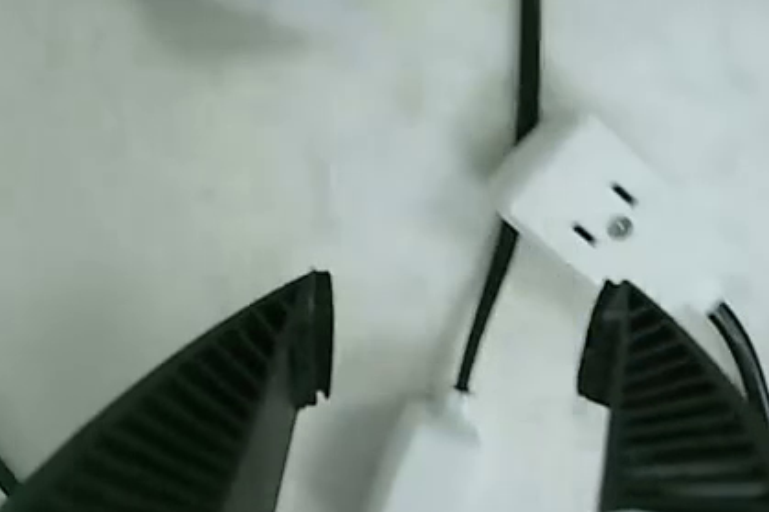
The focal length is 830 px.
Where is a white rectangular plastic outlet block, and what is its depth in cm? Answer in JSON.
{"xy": [577, 191], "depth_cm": 17.8}
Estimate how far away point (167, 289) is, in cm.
21.5
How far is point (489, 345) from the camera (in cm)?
21.0
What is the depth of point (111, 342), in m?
0.22
